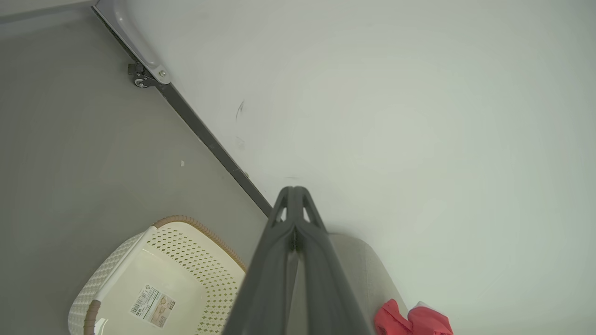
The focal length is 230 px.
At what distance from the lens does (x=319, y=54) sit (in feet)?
1.632

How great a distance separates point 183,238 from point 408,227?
0.695m

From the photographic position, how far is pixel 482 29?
1.367ft

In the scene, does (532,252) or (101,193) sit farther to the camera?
(532,252)

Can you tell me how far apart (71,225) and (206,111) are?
399 mm

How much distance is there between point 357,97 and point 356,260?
477mm

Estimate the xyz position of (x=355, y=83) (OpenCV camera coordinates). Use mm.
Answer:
(130, -224, 523)

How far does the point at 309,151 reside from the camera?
0.659m

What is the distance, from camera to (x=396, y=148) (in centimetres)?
60.9

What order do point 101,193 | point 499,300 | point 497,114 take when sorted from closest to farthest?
point 101,193 → point 497,114 → point 499,300

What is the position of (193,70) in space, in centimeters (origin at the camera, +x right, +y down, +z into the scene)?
(-26.7, -27.5, 55.9)

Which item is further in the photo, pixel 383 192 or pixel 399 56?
pixel 383 192

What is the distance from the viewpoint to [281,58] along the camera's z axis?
51.4 centimetres

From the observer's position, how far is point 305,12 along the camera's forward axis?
45.2cm

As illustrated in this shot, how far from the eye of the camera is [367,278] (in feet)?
2.125

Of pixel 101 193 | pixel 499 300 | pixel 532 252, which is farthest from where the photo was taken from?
pixel 499 300

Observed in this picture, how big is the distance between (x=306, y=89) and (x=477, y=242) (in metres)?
0.764

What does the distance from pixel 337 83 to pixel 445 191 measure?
0.451 meters

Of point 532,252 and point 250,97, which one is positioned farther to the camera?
point 532,252

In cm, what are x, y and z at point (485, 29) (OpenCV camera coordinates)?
(36.3, -29.3, 41.6)

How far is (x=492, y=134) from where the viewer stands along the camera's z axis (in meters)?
0.535

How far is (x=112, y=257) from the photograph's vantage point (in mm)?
362

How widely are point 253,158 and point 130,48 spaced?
1.320 ft
